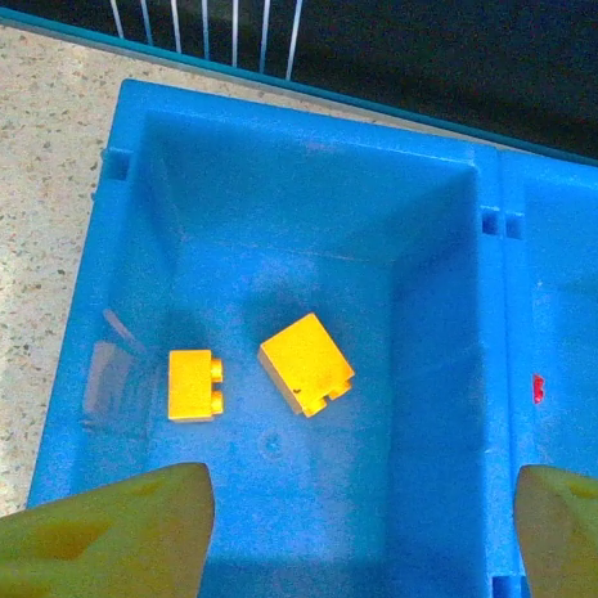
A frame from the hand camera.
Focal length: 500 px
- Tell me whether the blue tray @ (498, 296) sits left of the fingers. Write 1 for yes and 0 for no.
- 0
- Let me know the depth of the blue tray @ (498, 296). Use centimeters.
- 19.5 cm
